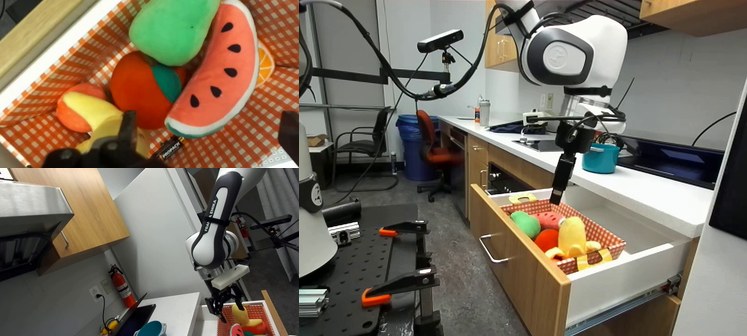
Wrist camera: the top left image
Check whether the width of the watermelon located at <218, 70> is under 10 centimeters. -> yes
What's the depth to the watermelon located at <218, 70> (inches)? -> 8.8 inches
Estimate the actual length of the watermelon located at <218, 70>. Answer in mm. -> 122 millimeters
